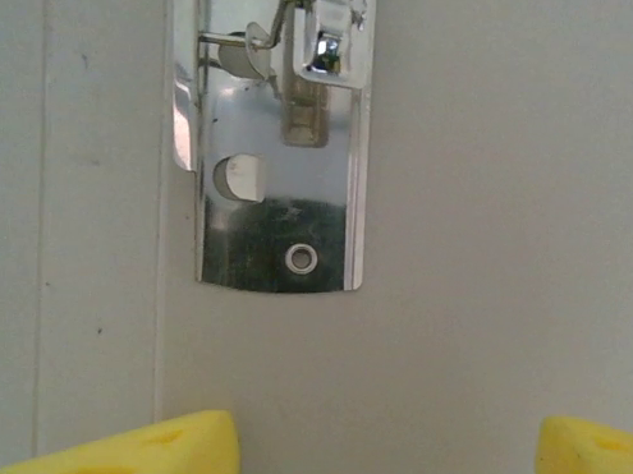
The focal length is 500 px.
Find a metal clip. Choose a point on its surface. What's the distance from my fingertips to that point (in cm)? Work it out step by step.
Where the fingertips would meet: pixel (388, 439), depth ≈ 9.5 cm
Metal clip: pixel (284, 147), depth ≈ 9.3 cm
Forward = object depth − fingertip depth = 9.3 − 9.5 = -0.2 cm
Right of the fingertips ≈ -1.9 cm
Down from the fingertips ≈ -5.5 cm
Straight-line distance = √(forward² + right² + down²) = √((-0.2)² + (-1.9)² + (-5.5)²) = 5.8 cm
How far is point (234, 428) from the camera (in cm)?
9.3
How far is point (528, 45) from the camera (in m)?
0.103
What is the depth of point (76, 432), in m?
0.087
